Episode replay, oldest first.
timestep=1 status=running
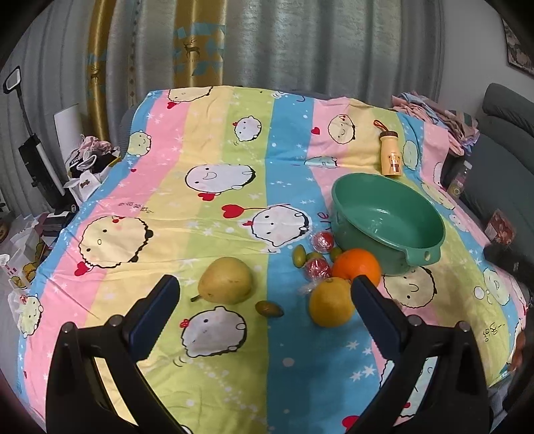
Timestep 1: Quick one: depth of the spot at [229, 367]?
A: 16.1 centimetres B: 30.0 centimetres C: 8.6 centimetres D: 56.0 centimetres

A

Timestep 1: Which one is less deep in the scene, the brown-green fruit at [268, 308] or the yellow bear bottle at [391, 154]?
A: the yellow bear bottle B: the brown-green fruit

B

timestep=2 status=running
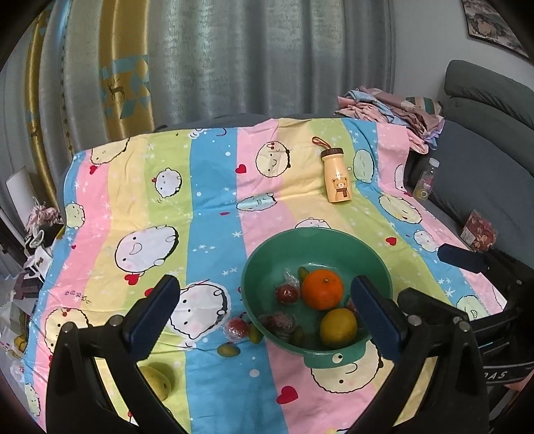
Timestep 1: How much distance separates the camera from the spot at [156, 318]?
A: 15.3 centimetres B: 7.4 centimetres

B

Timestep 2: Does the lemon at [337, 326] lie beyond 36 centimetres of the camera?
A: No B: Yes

A

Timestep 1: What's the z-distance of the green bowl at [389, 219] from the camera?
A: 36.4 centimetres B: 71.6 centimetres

A

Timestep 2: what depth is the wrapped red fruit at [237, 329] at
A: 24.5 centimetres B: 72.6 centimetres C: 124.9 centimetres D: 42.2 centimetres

A

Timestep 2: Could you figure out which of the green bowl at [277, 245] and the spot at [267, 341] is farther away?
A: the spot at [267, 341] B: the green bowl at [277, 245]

B

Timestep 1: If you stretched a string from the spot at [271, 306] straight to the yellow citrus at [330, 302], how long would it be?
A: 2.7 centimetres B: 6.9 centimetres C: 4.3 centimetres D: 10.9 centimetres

B

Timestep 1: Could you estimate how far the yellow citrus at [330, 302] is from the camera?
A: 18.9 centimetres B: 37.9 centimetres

A

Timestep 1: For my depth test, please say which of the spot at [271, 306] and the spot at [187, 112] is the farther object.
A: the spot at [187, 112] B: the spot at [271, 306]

A

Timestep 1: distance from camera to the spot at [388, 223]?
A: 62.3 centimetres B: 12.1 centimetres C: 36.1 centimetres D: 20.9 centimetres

C

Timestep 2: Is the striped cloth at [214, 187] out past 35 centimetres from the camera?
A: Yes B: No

A

